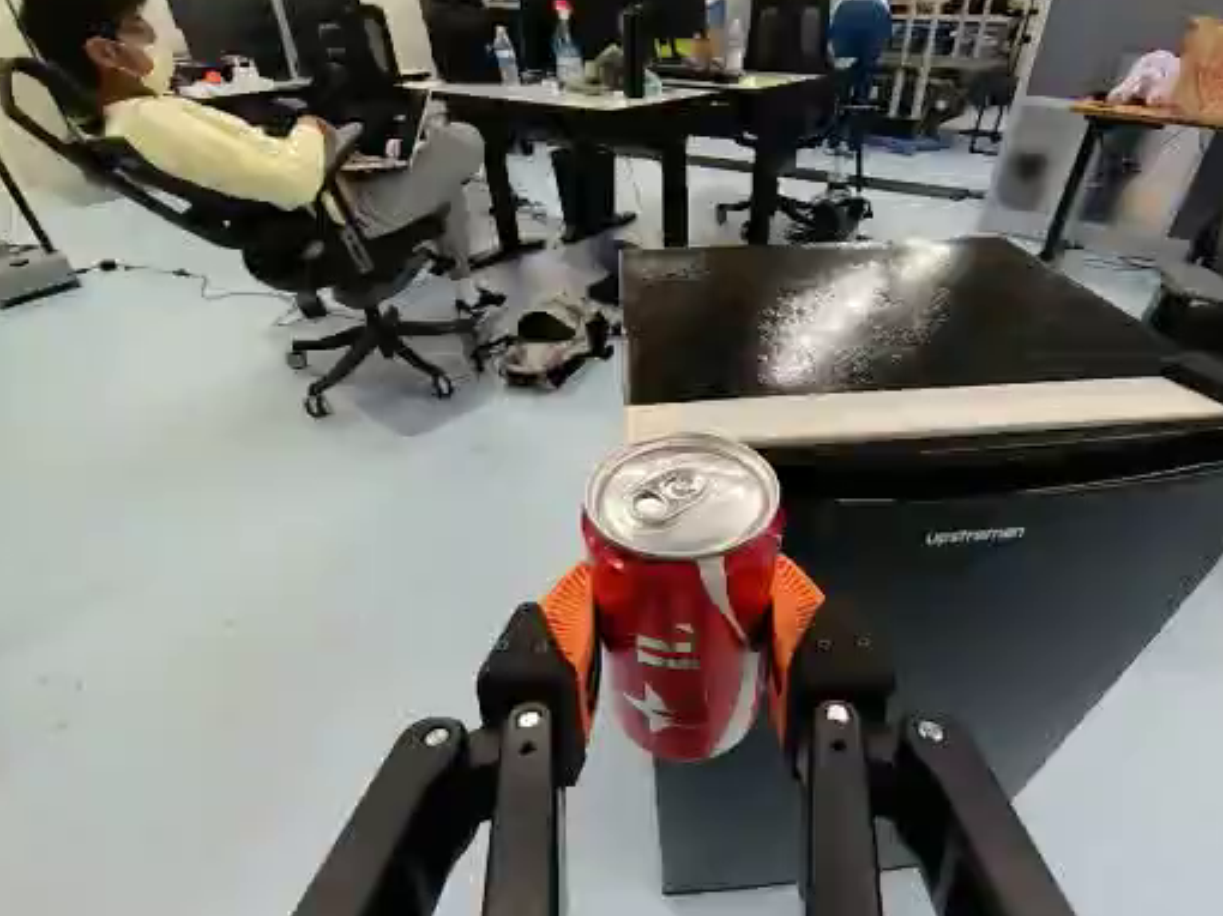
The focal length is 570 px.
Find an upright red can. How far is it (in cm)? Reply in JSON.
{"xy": [682, 605], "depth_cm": 15.6}
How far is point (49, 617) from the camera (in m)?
1.230
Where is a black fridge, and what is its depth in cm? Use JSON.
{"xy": [926, 605], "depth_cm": 44.2}
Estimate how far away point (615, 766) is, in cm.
99.2
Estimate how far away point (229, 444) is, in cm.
172.9
